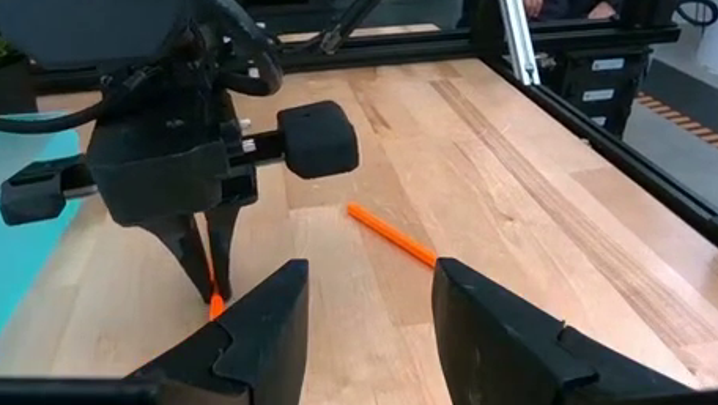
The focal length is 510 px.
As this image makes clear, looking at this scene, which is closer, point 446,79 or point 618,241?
point 618,241

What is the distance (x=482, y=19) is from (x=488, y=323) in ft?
2.116

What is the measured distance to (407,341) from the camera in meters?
0.283

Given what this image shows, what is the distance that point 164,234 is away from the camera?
0.861 feet

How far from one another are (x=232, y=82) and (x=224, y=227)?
8.4cm

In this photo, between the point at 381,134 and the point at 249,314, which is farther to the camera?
the point at 381,134

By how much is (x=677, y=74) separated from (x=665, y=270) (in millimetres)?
2983

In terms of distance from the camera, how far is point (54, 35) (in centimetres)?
16.1

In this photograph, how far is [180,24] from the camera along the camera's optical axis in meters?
0.168

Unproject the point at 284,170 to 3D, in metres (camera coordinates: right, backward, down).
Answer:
(-0.065, -0.436, -0.027)

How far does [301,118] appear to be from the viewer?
0.274m

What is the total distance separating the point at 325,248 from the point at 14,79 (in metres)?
0.351

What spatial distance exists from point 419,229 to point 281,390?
29.9 centimetres

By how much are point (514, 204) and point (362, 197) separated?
11.5cm

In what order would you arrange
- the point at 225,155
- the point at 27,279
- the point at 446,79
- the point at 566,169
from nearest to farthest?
the point at 225,155, the point at 27,279, the point at 566,169, the point at 446,79

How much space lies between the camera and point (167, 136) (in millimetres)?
210

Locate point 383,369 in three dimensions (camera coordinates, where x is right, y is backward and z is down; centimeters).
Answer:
(1.2, -26.7, 8.7)

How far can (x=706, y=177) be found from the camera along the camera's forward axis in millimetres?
2034

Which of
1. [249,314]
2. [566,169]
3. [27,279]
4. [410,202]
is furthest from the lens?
[566,169]

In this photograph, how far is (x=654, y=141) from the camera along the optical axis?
7.582ft

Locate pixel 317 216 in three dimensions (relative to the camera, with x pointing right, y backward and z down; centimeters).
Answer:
(-3.2, -38.1, 1.0)

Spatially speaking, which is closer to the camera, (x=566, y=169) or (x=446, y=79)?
(x=566, y=169)

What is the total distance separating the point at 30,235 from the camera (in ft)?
1.043
